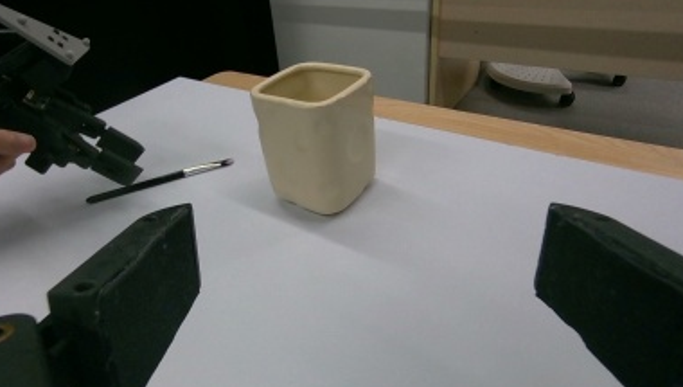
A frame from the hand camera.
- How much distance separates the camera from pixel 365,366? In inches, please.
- I'd estimate 9.1 inches.
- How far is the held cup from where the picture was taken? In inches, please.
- I don't see the held cup anywhere in the frame.
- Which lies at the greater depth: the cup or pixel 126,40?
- Pixel 126,40 is the more distant one.
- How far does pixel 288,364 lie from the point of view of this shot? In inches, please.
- That's 9.3 inches.
